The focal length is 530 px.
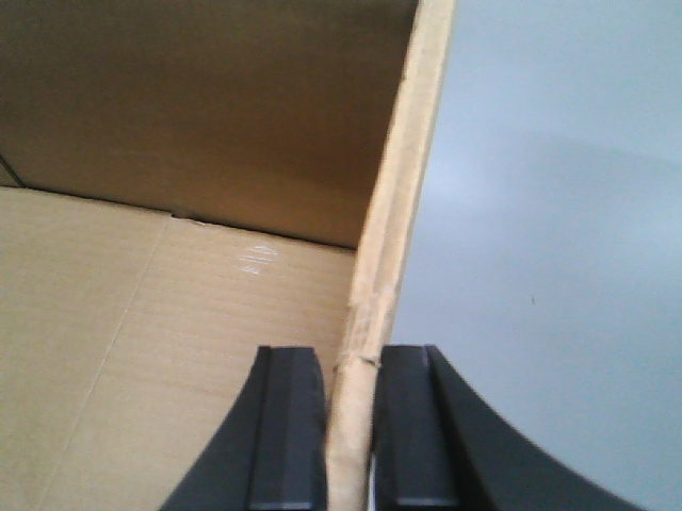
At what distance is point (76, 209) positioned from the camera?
0.355 meters

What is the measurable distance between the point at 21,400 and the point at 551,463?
31.2 cm

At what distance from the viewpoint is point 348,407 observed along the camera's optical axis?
97 mm

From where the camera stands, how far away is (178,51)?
0.739 feet

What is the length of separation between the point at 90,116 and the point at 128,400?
0.518 ft

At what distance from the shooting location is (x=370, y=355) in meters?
0.104

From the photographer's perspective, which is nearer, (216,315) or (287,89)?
(287,89)

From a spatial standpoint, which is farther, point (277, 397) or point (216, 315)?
point (216, 315)

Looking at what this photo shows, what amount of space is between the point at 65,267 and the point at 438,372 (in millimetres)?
307

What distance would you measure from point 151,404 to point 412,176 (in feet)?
0.785

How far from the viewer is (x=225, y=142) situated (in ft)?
0.908

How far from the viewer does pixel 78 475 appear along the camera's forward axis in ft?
0.913

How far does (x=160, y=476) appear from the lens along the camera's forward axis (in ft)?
0.902

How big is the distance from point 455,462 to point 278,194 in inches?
9.59

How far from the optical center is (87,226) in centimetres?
34.9

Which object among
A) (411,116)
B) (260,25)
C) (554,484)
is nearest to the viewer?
(554,484)

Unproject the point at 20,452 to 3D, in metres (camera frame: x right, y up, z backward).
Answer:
(-0.172, -0.116, -0.284)

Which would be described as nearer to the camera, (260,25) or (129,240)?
(260,25)

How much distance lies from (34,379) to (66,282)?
61 millimetres

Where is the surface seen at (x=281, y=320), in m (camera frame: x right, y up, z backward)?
(-0.036, -0.051, -0.320)

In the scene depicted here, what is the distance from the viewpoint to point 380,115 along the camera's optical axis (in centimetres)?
23.5

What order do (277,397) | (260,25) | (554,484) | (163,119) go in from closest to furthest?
(554,484), (277,397), (260,25), (163,119)

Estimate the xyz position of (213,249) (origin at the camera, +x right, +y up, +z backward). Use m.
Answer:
(-0.083, -0.008, -0.343)
